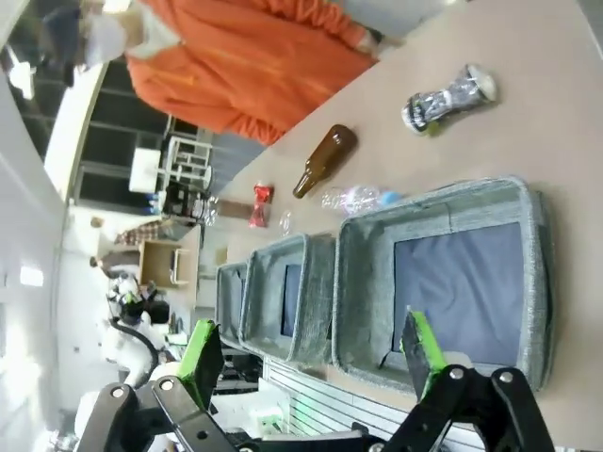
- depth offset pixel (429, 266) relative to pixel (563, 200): 148 mm.
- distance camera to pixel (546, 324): 261 mm.
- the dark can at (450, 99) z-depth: 386 mm.
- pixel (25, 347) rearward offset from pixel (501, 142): 2746 mm.
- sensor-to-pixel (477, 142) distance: 393 mm.
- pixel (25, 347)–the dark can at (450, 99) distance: 4790 mm.
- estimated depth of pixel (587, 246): 255 mm.
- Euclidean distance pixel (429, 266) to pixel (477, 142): 176 mm.
